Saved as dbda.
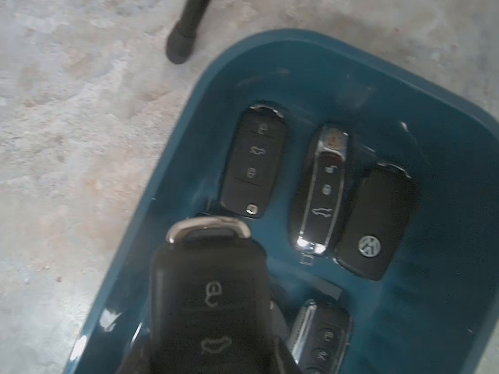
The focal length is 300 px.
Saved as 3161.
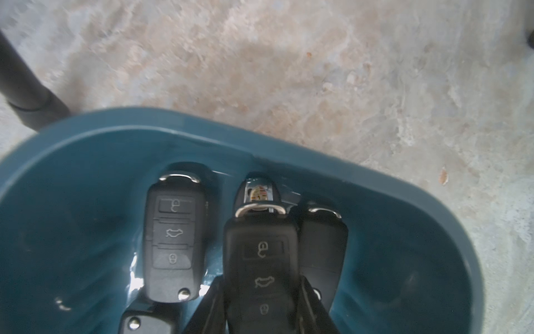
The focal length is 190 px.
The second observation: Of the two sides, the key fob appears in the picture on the left.
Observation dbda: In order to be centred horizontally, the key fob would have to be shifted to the left.
